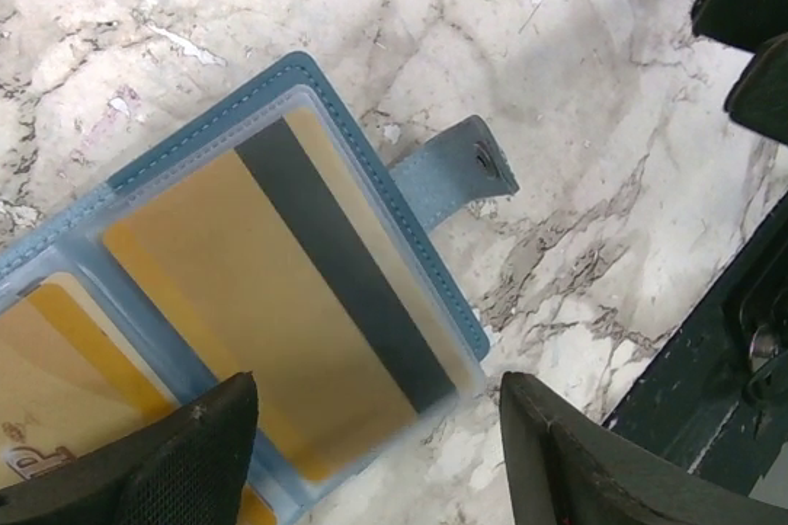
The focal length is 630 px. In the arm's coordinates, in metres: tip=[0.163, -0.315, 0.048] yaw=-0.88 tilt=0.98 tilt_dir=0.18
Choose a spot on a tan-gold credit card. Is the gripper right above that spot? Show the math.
Tan-gold credit card: at (259, 255)
Where the gripper would land: (334, 373)
Error right in the picture ~ -0.021 m
Error up in the picture ~ 0.031 m
Picture right, in the arm's axes = (cos(yaw), sin(yaw)) = (cos(-0.88), sin(-0.88)) = (0.637, -0.771)
Picture up, in the arm's axes = (-sin(yaw), cos(yaw)) = (0.771, 0.637)
Move = error right * picture right + error up * picture up = -0.021 * (0.637, -0.771) + 0.031 * (0.771, 0.637) = (0.011, 0.036) m
Goal = tip + move = (0.163, -0.315) + (0.011, 0.036) = (0.174, -0.279) m
Distance to move = sqrt(0.011**2 + 0.036**2) = 0.038 m
Lined up (within 0.02 m)? 0.038 >= 0.02, so no
